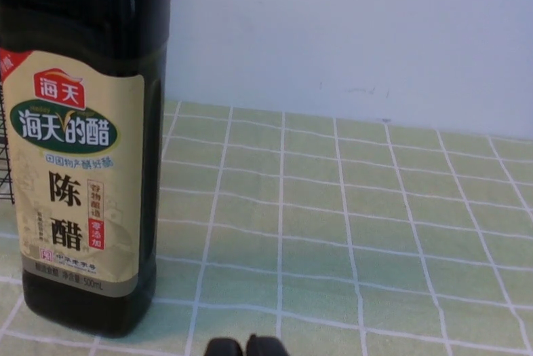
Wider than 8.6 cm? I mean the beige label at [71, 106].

no

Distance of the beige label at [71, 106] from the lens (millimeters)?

approx. 258 mm

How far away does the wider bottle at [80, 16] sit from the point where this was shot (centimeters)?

approx. 23.4 cm

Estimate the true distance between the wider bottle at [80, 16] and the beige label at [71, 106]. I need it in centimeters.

approx. 3.9 cm

